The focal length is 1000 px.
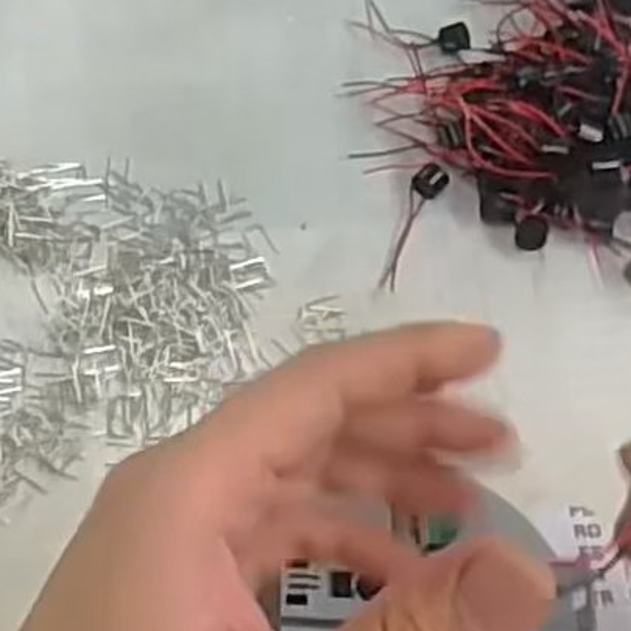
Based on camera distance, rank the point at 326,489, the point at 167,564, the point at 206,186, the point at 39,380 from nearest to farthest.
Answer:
the point at 167,564
the point at 326,489
the point at 39,380
the point at 206,186

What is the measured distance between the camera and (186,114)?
40.7cm

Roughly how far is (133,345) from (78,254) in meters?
0.045

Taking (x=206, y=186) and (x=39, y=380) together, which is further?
(x=206, y=186)

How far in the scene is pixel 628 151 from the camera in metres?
0.374

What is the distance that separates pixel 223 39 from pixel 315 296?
128 mm

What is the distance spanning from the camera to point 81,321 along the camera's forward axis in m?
0.364

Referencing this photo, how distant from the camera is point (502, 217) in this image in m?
0.384

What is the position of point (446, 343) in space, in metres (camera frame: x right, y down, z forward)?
(0.030, 0.006, 0.234)

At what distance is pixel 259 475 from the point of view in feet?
0.682

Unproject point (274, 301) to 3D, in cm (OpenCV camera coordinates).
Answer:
(-1.5, -0.5, 37.1)

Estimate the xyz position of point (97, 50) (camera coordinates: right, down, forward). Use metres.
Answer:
(-0.094, -0.114, 0.420)

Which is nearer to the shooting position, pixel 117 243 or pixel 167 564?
pixel 167 564

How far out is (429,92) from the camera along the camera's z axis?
1.314ft

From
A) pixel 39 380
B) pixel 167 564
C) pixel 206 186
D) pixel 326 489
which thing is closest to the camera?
pixel 167 564

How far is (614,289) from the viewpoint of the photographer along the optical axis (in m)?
0.379

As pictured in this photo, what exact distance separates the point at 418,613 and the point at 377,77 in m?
0.271

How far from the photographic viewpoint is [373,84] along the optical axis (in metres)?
0.408

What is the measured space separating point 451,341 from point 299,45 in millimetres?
224

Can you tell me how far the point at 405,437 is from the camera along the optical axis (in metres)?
0.250

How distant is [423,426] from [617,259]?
162 mm

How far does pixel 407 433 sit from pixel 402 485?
0.018 metres
